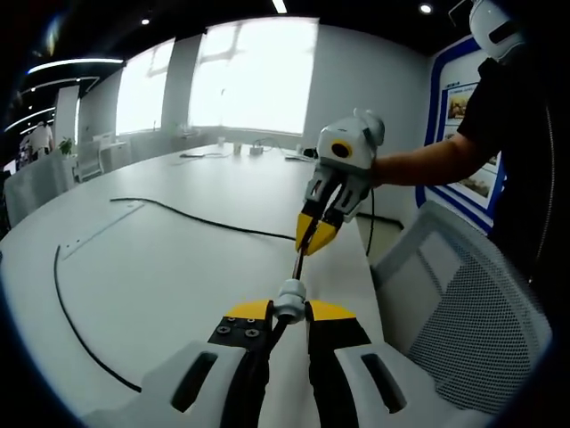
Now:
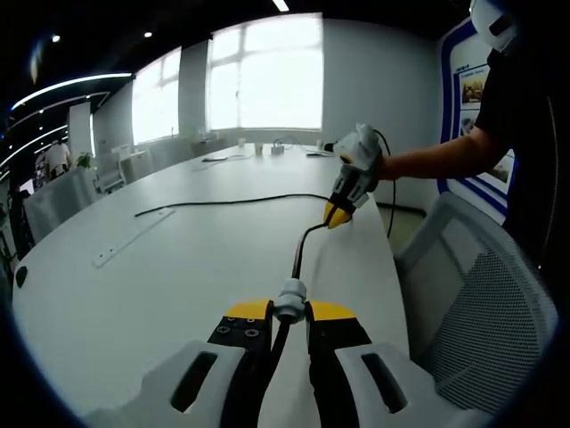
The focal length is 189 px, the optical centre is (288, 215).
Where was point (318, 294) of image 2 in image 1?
hidden
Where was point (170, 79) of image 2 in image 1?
[159, 71]
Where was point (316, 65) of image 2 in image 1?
[305, 70]
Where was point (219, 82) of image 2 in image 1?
[206, 78]
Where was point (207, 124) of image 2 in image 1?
[190, 120]
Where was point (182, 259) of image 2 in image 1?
[150, 256]
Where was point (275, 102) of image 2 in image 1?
[260, 103]
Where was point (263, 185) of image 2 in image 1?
[239, 186]
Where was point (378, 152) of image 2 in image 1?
moved
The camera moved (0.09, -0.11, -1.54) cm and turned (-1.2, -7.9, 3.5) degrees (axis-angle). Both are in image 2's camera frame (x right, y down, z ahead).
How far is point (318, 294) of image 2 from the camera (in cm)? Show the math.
Match in image 1: hidden, so can't triangulate
Depth by eye ~ 25.7 cm
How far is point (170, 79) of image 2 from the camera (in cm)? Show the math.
Match in image 1: (159, 71)
Lens distortion: too large to triangulate
Depth by eye ~ 229.8 cm
